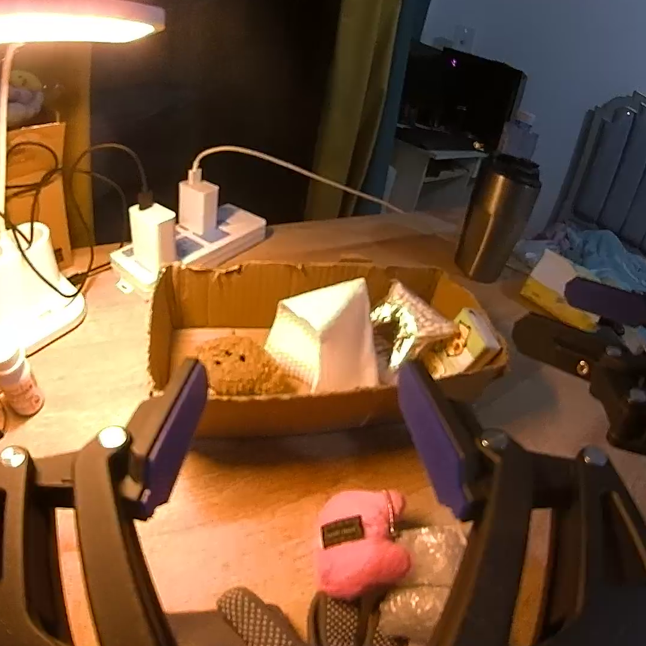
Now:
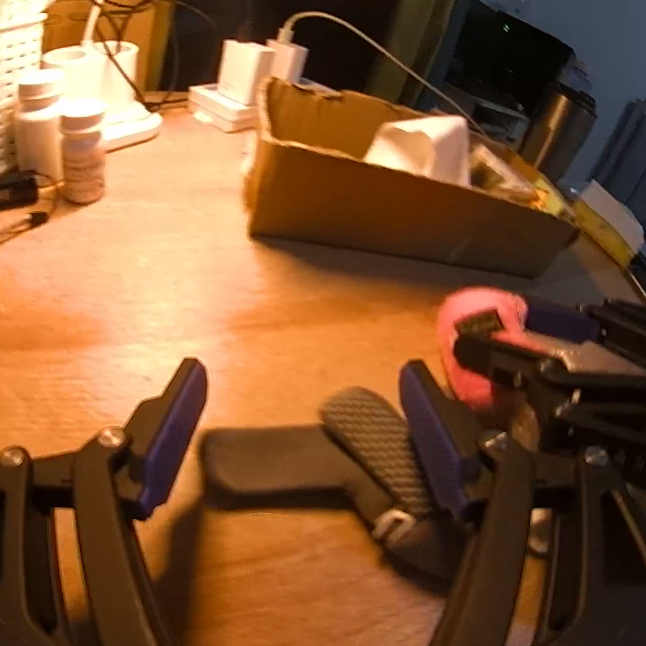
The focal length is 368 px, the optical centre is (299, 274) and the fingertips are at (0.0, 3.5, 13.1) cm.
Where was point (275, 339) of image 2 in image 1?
[186, 542]
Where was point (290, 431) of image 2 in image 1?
[196, 615]
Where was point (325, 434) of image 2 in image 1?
[222, 619]
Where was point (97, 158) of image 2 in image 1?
[26, 385]
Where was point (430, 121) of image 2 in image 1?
[328, 294]
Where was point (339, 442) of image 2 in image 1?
[231, 625]
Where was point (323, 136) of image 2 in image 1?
[229, 311]
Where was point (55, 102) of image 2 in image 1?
out of view
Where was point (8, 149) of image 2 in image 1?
out of view
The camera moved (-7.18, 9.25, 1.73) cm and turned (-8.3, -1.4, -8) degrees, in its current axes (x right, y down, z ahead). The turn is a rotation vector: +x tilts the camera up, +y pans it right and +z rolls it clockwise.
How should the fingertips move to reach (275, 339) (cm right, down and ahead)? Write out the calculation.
In image 1: (186, 542)
Lens distortion: too large to triangulate
Depth by eye ≈ 17.4 cm
Right of the camera = (x − centre x) × depth / focal length = (275 − 299) × 17.4 / 368 = -1.1 cm
Down from the camera = (y − centre y) × depth / focal length = (339 − 274) × 17.4 / 368 = 3.1 cm
Offset = (right, down, depth) − fingertips = (-1.1, 3.1, 17.4) − (0.0, 3.5, 13.1) = (-1.1, -0.4, 4.3) cm
Is that point where the fingertips would close? no
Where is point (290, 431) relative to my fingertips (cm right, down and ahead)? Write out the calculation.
In image 1: (196, 615)
Lens distortion: too large to triangulate
Depth by eye ≈ 13.5 cm
Right of the camera ≈ -0.4 cm
Down from the camera ≈ 6.2 cm
Offset = (right, down, depth) − fingertips = (-0.4, 6.2, 13.5) − (0.0, 3.5, 13.1) = (-0.4, 2.7, 0.4) cm
Is that point where the fingertips would close? no
